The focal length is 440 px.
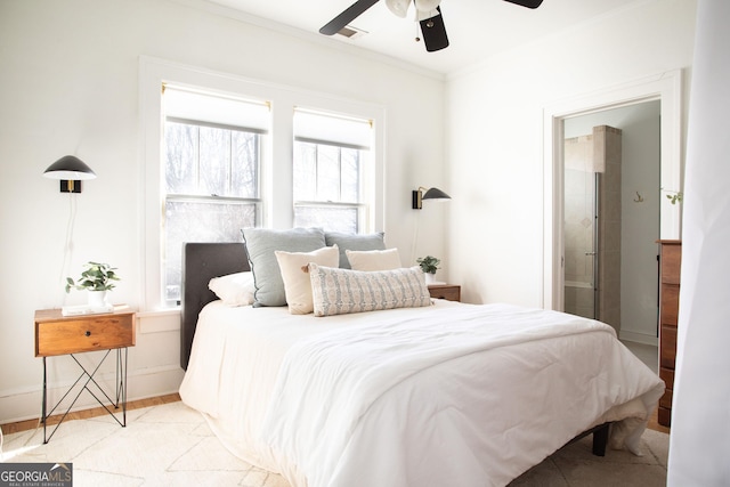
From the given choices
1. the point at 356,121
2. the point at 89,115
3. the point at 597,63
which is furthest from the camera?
the point at 356,121

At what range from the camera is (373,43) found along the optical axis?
3934 millimetres

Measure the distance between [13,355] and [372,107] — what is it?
331 centimetres

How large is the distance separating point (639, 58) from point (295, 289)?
2975 mm

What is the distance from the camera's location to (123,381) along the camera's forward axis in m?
2.94

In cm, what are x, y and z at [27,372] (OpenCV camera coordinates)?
(-208, 79, 270)

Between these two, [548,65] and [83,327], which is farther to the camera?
[548,65]

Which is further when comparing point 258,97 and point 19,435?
point 258,97

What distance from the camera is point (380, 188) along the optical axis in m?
4.25

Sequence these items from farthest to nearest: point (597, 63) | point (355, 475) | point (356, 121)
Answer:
point (356, 121), point (597, 63), point (355, 475)

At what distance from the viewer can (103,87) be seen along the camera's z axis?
289 cm

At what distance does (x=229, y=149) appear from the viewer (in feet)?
11.5

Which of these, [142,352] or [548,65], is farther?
[548,65]

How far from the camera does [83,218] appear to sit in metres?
2.84

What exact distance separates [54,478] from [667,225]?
3885 mm

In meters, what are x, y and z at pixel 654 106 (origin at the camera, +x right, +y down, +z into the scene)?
(3.06, -1.45, 4.63)

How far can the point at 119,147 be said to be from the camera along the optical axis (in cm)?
296

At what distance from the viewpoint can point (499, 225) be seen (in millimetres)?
4199

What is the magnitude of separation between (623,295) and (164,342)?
4673mm

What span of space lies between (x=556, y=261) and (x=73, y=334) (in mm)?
3582

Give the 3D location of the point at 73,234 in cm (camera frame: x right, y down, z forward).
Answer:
(-187, -6, 281)

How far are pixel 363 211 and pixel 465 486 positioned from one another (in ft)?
10.3

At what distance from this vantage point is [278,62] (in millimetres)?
3621
